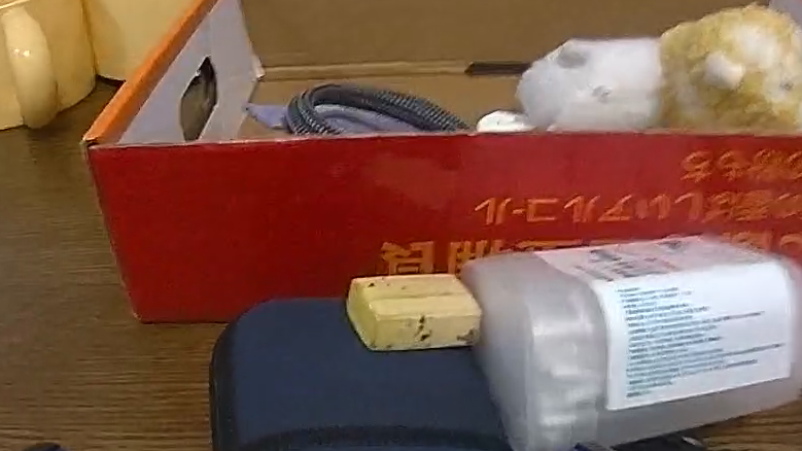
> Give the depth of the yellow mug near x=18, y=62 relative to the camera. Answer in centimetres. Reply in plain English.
The range from the camera to the yellow mug near x=18, y=62 is 37.7 centimetres.
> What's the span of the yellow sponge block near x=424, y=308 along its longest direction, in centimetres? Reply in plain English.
The real-world length of the yellow sponge block near x=424, y=308 comes to approximately 3.5 centimetres.
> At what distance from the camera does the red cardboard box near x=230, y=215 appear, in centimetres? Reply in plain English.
From the lens, the red cardboard box near x=230, y=215 is about 23.4 centimetres away.
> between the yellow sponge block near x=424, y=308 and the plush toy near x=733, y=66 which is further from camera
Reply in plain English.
Seen from the camera, of the yellow sponge block near x=424, y=308 and the plush toy near x=733, y=66 the further one is the plush toy.
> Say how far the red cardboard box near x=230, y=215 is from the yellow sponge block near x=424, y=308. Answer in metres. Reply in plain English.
The real-world distance between the red cardboard box near x=230, y=215 and the yellow sponge block near x=424, y=308 is approximately 0.070 metres.
